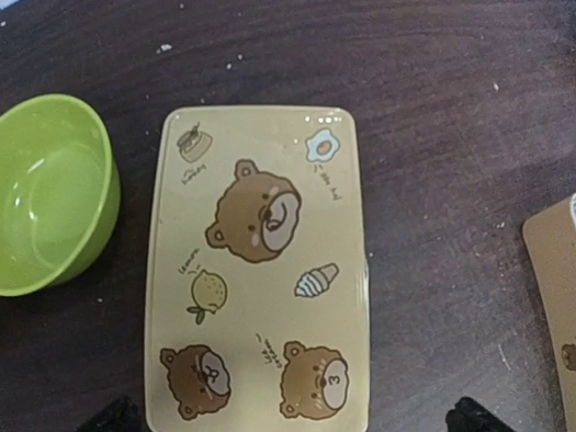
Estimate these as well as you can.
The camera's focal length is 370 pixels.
<question>Is a green bowl in the frame?</question>
<answer>Yes.</answer>
